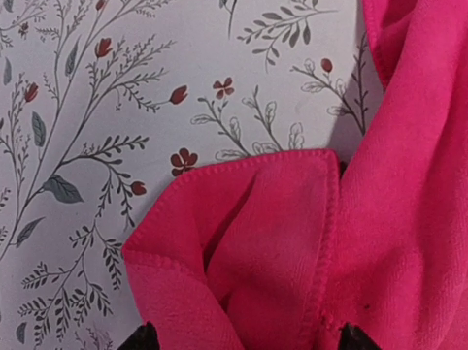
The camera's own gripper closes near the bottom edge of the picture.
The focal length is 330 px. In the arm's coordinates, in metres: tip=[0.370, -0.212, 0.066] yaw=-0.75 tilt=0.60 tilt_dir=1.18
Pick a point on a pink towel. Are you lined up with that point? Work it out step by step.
Pink towel: pixel (262, 252)
Going straight down, the gripper lands at: (267, 312)
Gap right in the image: about -0.005 m
Gap up in the image: about 0.024 m
Image right, in the arm's axes = (cos(yaw), sin(yaw)) = (cos(-0.75), sin(-0.75)) = (0.732, -0.682)
Image up, in the arm's axes = (-sin(yaw), cos(yaw)) = (0.682, 0.732)
Move = gap right * image right + gap up * image up = -0.005 * (0.732, -0.682) + 0.024 * (0.682, 0.732) = (0.013, 0.021) m
Goal = tip + move = (0.370, -0.212) + (0.013, 0.021) = (0.383, -0.191) m
Length of the move = sqrt(0.013^2 + 0.021^2) = 0.025 m
Lined up (within 0.02 m)? 0.025 >= 0.02, so no
